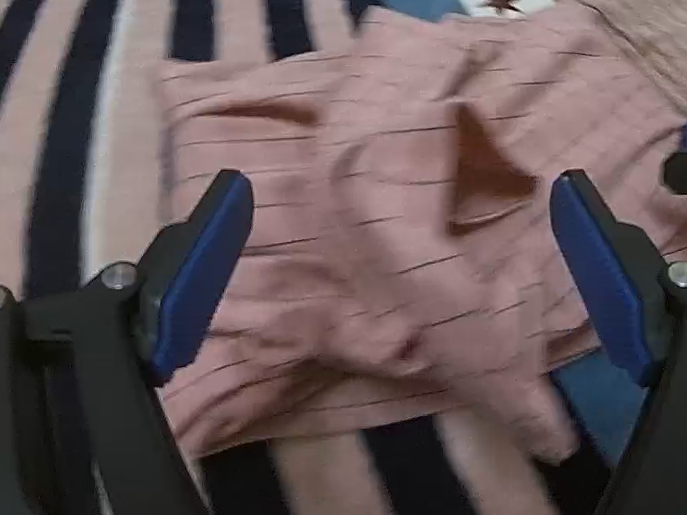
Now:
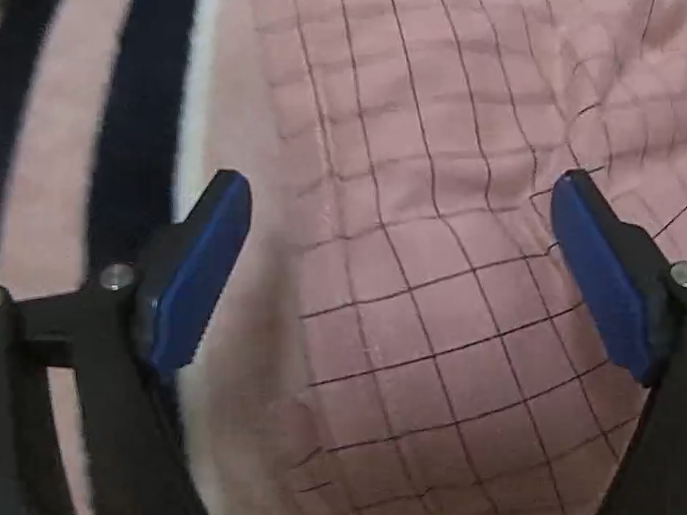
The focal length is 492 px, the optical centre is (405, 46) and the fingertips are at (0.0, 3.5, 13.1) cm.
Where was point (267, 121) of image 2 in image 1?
[151, 179]
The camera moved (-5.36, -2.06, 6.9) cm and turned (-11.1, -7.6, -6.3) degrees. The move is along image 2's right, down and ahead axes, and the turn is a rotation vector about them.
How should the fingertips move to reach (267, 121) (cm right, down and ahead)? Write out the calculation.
Match in image 1: (151, 179)
Lens distortion: too large to triangulate
Depth ~ 17.1 cm
Right of the camera ~ -5.0 cm
Down from the camera ~ 2.7 cm
Offset = (right, down, depth) - fingertips = (-5.0, 2.7, 17.1) - (0.0, 3.5, 13.1) = (-5.0, -0.8, 4.0) cm
Between the fingers? no
